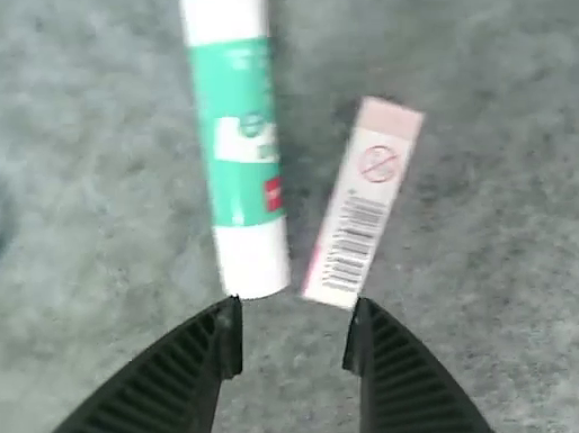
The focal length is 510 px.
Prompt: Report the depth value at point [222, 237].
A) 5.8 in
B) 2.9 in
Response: A

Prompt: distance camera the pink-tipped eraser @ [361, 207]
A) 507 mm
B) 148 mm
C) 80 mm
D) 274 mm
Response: B

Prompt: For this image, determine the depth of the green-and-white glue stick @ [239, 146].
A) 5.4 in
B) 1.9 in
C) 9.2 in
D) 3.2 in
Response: A

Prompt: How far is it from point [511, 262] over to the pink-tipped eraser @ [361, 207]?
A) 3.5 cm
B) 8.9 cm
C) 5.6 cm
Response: C

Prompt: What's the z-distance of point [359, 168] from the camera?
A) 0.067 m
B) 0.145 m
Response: B

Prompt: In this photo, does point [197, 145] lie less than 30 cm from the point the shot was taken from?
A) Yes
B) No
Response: A

